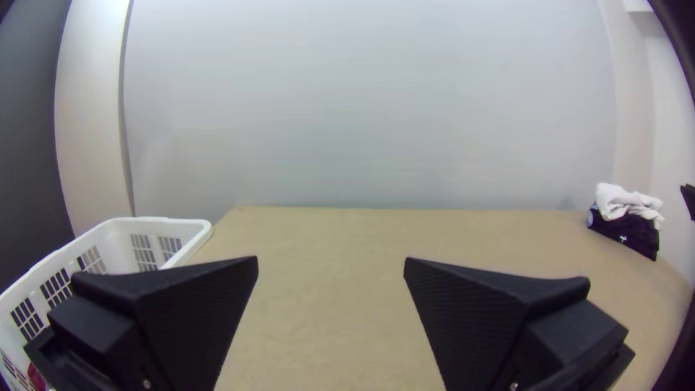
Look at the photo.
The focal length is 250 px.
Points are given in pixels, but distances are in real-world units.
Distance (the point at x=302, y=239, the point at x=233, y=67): 41.9 centimetres.
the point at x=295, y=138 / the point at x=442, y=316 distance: 51.6 centimetres.
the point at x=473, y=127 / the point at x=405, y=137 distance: 18.7 centimetres.
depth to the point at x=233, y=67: 48.4 centimetres.
